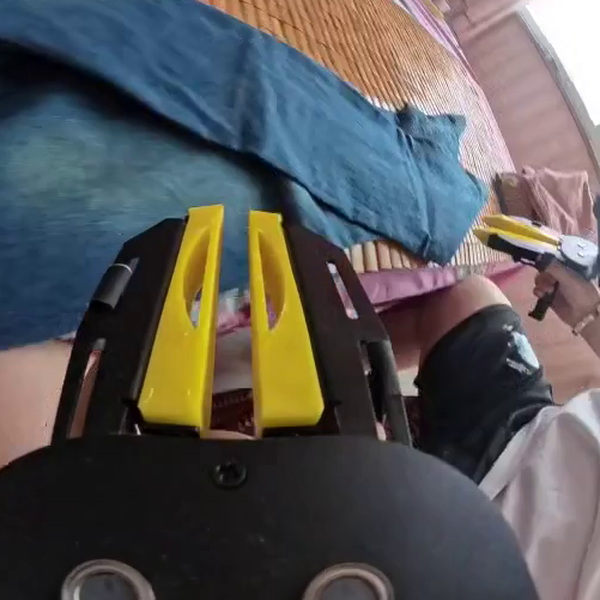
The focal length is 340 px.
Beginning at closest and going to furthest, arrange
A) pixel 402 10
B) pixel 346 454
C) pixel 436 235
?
1. pixel 346 454
2. pixel 436 235
3. pixel 402 10

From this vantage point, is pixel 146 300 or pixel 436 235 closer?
pixel 146 300

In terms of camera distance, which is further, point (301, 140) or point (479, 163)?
point (479, 163)

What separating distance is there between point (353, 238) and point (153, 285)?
0.33m

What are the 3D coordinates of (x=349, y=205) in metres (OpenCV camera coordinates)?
(0.059, -0.106, 0.380)

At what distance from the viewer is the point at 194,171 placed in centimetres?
25.2

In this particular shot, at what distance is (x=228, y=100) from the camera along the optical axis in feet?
0.90

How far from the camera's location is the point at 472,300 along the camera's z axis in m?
0.62

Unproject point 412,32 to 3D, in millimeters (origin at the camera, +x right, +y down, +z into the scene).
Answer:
(404, -810, 826)

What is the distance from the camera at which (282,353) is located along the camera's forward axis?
80 mm

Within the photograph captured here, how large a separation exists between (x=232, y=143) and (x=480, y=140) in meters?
1.04

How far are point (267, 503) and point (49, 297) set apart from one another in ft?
0.69

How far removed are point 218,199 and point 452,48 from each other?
1550 millimetres

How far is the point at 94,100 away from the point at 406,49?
0.87m

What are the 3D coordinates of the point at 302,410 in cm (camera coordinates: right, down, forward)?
(0.1, 2.3, 7.1)

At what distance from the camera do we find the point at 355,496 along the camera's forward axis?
0.179ft

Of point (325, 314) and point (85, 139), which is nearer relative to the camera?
point (325, 314)

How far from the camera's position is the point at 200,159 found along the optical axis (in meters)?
0.26

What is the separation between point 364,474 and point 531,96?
2.37 m

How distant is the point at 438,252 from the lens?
1.682 ft

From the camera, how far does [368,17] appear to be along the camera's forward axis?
24.57 inches

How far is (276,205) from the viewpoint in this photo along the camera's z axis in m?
0.31

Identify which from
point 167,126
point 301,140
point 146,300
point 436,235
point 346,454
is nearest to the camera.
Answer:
point 346,454
